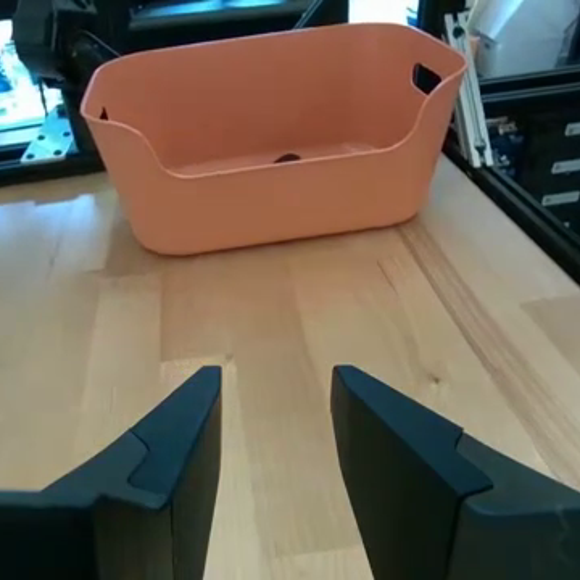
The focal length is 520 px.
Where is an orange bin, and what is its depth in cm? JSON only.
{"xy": [271, 131], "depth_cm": 51.9}
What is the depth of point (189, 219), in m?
0.388
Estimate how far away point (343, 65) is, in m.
0.488
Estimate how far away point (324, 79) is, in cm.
49.6
